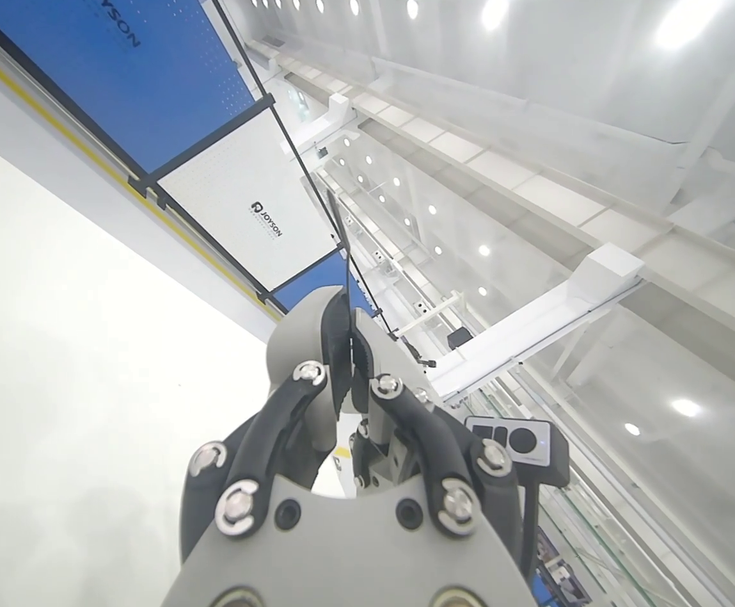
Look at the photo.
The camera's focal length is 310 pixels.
What depth would a depth sensor at the camera report for point 64,162 (m)? Leave out the unit. 1.34
What depth would a depth sensor at the camera report for point 619,203 (m)? Leave out the unit. 3.00
What depth would a depth sensor at the camera report for point 508,115 (m)? Leave out the unit. 3.56
What depth would a depth sensor at the camera report for point 19,210 (m)? Leave out the unit. 0.27
What depth would a depth sensor at the camera report for point 265,216 (m)? Leave out the unit. 2.42
What depth would a depth sensor at the camera report for point 438,244 (m)? Leave out the unit. 5.83
Need depth of point 638,177 from the camera. Report lengths in m. Leave out the unit. 2.83
Calculate the distance from point 19,210 to point 508,115. Report lengths in m. Leave out the unit. 4.41
